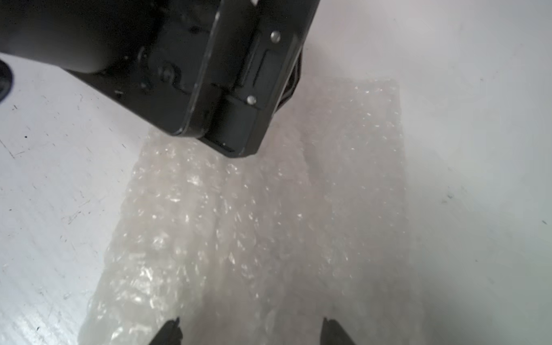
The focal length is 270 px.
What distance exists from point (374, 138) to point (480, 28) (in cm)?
17.4

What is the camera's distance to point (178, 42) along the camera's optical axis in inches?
3.22

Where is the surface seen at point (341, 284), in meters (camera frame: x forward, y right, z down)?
(0.178, 0.041, 0.068)

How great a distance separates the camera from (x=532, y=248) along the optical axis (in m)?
0.219

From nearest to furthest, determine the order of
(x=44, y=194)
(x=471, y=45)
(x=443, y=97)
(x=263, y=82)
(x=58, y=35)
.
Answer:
(x=58, y=35) < (x=263, y=82) < (x=44, y=194) < (x=443, y=97) < (x=471, y=45)

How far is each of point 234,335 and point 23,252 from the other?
13.1 centimetres

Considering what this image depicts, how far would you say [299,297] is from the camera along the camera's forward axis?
0.556ft

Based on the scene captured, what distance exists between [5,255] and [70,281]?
0.040m

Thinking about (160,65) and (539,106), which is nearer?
(160,65)

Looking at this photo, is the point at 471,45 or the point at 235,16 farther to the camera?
the point at 471,45

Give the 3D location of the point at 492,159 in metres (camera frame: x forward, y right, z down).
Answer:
(0.238, 0.174, -0.009)

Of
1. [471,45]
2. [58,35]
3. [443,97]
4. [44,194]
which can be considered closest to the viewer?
[58,35]

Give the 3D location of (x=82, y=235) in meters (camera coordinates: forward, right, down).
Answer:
(0.153, -0.118, 0.036)

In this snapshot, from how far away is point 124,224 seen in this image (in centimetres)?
16.0

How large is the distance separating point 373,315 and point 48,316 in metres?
0.192

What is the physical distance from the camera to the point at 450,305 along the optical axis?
191 mm

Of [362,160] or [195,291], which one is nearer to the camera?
[195,291]

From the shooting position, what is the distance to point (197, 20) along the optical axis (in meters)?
0.079

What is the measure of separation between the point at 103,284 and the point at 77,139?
0.293ft

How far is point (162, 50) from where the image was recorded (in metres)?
0.083

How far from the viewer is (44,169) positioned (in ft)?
0.523

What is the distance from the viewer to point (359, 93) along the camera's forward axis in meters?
0.231
